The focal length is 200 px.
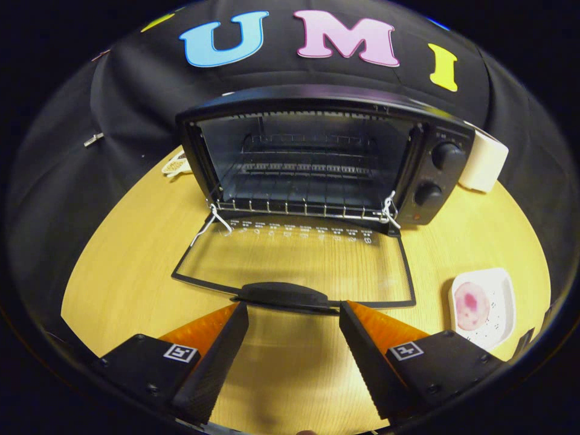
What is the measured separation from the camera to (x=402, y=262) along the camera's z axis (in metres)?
0.222

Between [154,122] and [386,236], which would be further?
[154,122]

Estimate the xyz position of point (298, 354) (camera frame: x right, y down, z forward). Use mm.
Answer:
(8, 159, 155)

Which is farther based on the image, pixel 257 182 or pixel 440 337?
pixel 257 182

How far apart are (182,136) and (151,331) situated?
29.2 centimetres

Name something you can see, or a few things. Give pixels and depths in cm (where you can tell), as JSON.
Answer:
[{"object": "wooden table", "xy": [135, 254], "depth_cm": 26.9}, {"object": "wire rack", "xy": [298, 209]}, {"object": "food", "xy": [471, 304]}, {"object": "toaster oven", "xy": [322, 156]}, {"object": "small white tray", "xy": [502, 290]}]

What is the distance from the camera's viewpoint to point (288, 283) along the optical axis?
0.216m

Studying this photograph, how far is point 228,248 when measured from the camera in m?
0.260

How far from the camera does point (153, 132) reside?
22.80 inches

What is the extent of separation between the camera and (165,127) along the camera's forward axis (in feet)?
1.919

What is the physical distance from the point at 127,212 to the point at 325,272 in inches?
18.59

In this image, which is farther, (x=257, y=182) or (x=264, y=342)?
(x=257, y=182)

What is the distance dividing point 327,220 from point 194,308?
0.225 metres

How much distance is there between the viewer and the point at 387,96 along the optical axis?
17.8 cm

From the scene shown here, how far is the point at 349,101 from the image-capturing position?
14.5 centimetres

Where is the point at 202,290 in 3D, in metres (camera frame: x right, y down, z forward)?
(-0.113, 0.104, 0.218)

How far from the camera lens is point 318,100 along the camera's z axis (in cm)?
15.0

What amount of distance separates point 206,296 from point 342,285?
0.165m
